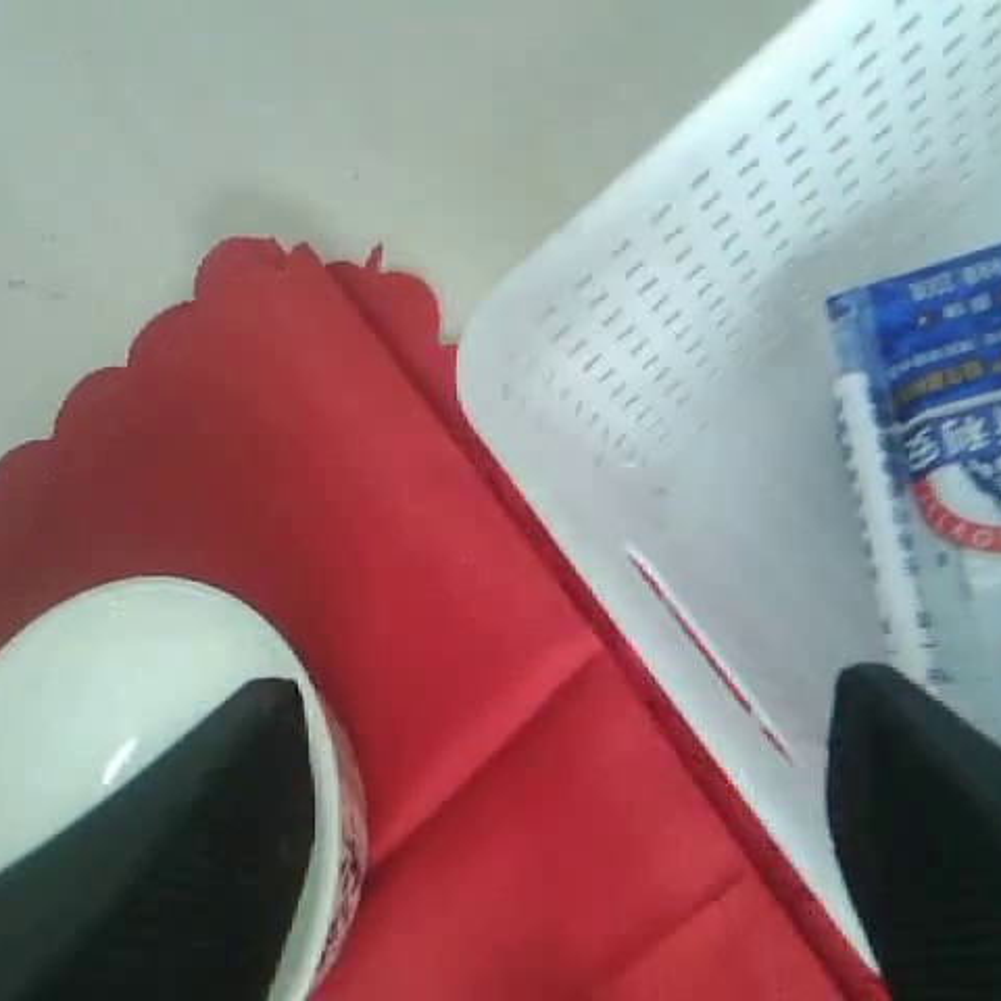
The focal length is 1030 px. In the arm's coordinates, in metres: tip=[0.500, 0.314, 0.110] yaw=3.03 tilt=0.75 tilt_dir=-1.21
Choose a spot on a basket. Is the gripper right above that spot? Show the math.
Basket: at (645, 376)
Where the gripper would land: (686, 756)
Offset right in the image ≈ -0.022 m
Offset up in the image ≈ 0.088 m
Image right, in the arm's axes = (cos(yaw), sin(yaw)) = (cos(3.03), sin(3.03)) = (-0.994, 0.111)
Image up, in the arm's axes = (-sin(yaw), cos(yaw)) = (-0.111, -0.994)
Move = offset right × image right + offset up × image up = -0.022 × (-0.994, 0.111) + 0.088 × (-0.111, -0.994) = (0.012, -0.090) m
Goal = tip + move = (0.500, 0.314) + (0.012, -0.090) = (0.512, 0.224) m
Distance to move = √(0.012² + (-0.090)²) = 0.091 m
Lined up (within 0.02 m)? 0.091 ≥ 0.02, so no
